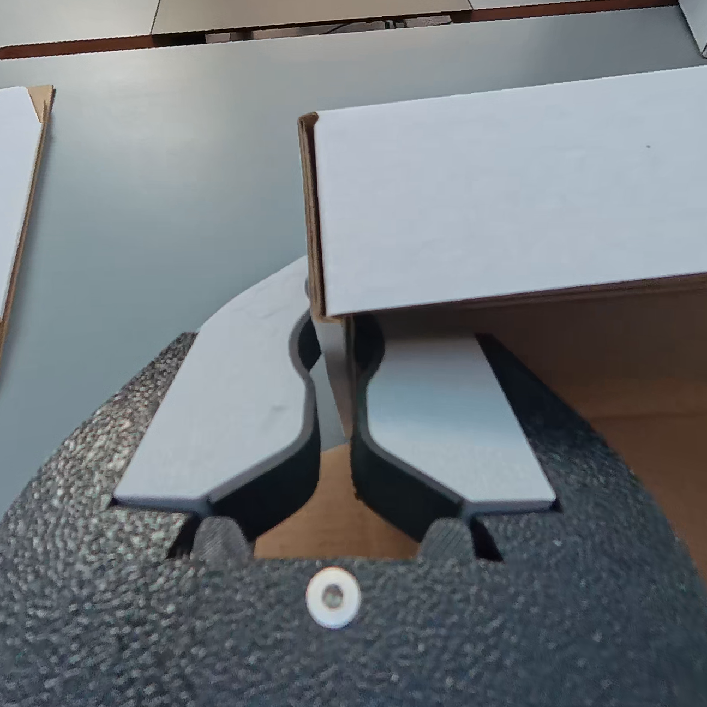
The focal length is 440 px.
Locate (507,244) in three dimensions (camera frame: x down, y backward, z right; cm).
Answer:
(-2.0, -7.7, 2.7)

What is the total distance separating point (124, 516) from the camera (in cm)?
6.3

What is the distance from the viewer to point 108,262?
0.210 meters

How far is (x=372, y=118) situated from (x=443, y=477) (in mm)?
73

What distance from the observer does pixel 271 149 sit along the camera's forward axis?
247 millimetres

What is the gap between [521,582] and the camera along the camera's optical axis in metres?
0.055

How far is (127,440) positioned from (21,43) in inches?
16.07

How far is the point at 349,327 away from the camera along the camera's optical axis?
0.096m

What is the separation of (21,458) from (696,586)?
0.662 ft

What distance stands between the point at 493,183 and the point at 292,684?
3.16 inches

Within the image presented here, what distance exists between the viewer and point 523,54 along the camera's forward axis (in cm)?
29.0

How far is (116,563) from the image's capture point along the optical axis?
5.8 centimetres

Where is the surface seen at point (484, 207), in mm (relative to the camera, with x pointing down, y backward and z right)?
(-28, -80, 24)

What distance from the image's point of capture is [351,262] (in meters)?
0.078

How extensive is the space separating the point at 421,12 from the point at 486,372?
14.27 inches

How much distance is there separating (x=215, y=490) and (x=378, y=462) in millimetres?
25

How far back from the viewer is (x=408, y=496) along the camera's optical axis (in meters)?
0.071

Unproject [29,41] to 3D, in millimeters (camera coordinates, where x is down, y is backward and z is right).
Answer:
(-244, -303, -252)
